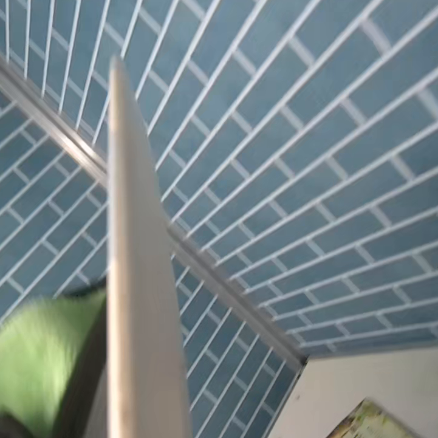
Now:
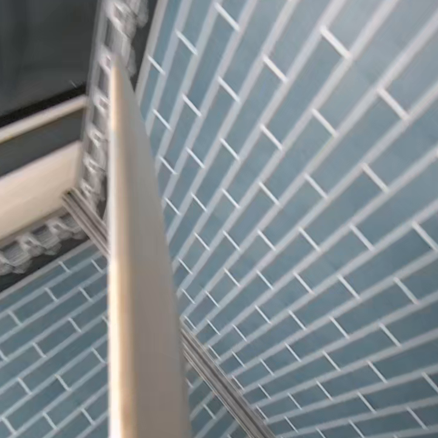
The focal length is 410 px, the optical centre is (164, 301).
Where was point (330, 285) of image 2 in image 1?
[276, 60]
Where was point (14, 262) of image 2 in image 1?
out of view
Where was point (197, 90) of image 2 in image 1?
out of view
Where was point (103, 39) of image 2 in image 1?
out of view
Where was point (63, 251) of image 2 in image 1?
out of view
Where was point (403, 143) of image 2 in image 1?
out of view
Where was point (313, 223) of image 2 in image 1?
out of view
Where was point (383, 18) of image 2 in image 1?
out of view
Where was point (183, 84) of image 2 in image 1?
out of view
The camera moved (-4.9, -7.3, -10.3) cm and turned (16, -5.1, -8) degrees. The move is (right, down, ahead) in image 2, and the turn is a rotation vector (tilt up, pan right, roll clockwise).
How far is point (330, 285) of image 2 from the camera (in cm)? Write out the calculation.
Match in image 1: (276, 60)
Lens distortion: small, but non-square pixels can throw off triangulation
Estimated depth ≈ 58.7 cm
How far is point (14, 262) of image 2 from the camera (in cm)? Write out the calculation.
Match in image 1: out of view, so can't triangulate
Estimated depth ≈ 87.9 cm
